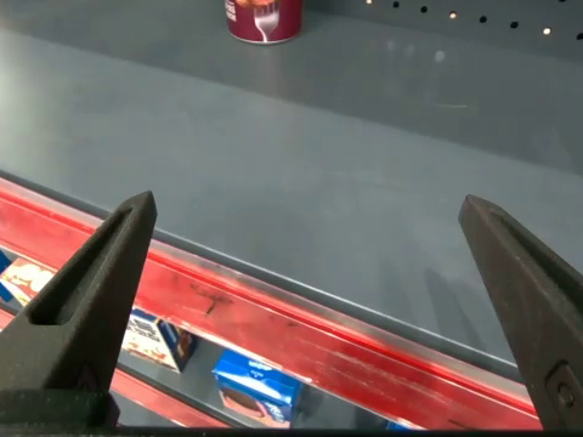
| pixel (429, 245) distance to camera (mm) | 215 |
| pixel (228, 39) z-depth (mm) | 357 |
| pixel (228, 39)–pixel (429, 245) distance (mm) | 262 |
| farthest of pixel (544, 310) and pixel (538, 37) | pixel (538, 37) |
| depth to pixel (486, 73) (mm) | 329 |
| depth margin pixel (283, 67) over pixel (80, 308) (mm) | 252 |
